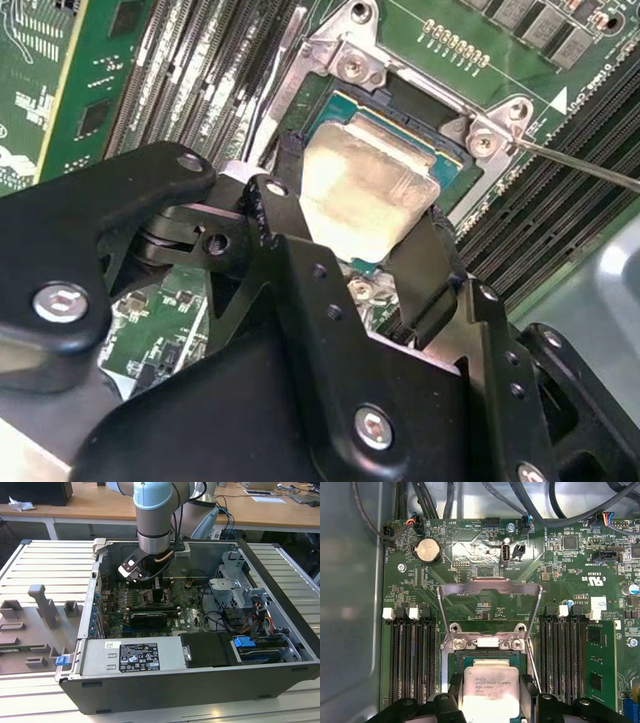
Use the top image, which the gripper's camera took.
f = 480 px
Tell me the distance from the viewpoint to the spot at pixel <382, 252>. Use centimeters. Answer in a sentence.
Measured from the camera, the spot at pixel <382, 252> is 15.9 cm away.
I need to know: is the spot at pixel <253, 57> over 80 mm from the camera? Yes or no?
Yes
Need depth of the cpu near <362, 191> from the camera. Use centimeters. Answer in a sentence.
Looking through the camera, the cpu near <362, 191> is about 14.5 cm away.
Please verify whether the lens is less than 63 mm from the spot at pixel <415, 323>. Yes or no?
No
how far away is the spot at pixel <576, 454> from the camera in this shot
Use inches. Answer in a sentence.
The spot at pixel <576, 454> has a depth from the camera of 3.7 in.
